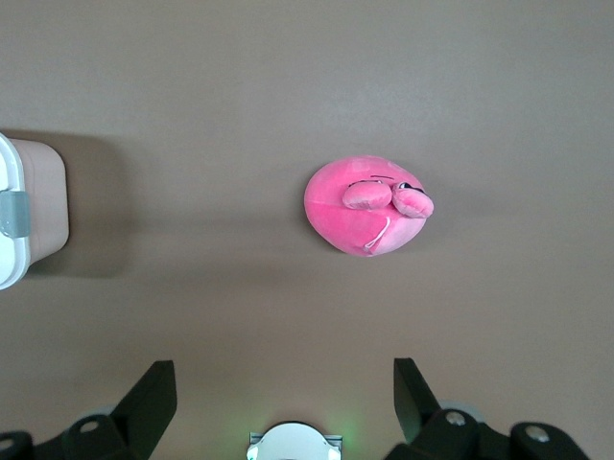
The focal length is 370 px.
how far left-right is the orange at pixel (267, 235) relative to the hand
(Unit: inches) I don't see an orange.
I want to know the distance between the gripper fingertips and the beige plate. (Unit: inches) This image doesn't seem to have a beige plate in it.
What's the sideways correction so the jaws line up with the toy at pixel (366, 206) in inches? Right: 3 inches.
